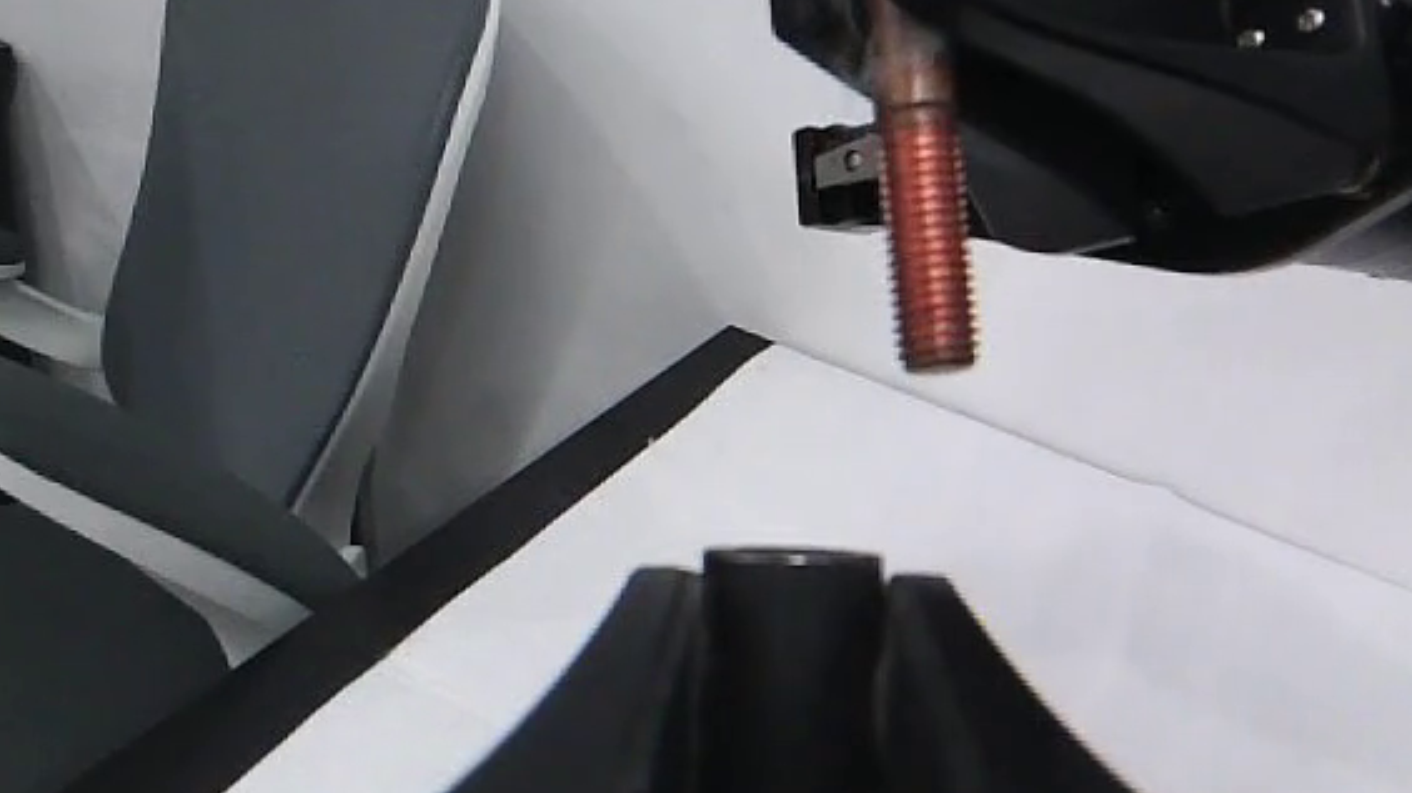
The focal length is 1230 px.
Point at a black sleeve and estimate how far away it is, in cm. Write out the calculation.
Pixel: (784, 784)
Edges: (701, 744), (876, 751)
Size in the image = √((876 − 701)² + (751 − 744)²) = 175 px
Real size ≈ 1.5 cm
Depth = focal length × real size / size in the image = 1230 × 1.5 / 175 = 10.5 cm
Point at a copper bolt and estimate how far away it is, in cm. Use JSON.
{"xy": [925, 213], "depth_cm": 13.5}
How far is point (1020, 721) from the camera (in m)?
0.09
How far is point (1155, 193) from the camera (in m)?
0.18
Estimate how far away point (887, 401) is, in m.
0.78
